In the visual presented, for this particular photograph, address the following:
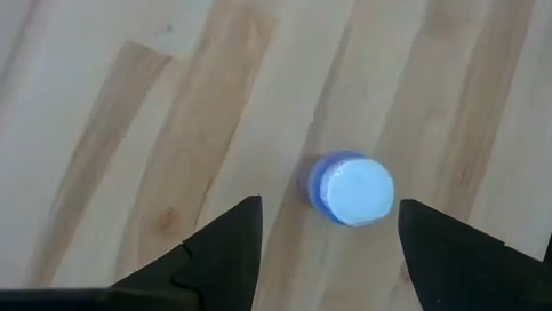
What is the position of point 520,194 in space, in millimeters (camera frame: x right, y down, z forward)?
(172, 28, 248)

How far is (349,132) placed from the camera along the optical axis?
0.799 feet

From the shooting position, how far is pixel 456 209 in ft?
0.808

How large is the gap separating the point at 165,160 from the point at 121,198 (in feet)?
0.115

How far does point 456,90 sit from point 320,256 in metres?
0.147

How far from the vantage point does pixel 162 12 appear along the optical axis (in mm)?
239

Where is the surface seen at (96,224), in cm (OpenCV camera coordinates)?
(-11.0, 4.3, 23.5)

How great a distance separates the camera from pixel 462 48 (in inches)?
9.79

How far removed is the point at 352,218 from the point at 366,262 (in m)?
0.114

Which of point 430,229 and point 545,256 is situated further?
point 545,256

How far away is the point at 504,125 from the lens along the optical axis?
24.9 cm

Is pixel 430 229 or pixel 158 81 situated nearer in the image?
pixel 430 229

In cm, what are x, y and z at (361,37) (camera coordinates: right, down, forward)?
(5.8, -8.0, 24.5)

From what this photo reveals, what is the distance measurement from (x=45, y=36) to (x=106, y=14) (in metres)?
0.039

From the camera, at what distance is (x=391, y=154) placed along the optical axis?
0.803 ft

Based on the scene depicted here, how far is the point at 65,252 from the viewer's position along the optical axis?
0.233 metres

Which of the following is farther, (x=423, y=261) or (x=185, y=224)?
(x=185, y=224)

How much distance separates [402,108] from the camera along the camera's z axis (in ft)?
0.806

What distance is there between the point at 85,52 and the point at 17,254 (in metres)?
0.130

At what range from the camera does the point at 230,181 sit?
0.239 m

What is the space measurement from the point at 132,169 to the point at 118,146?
17mm
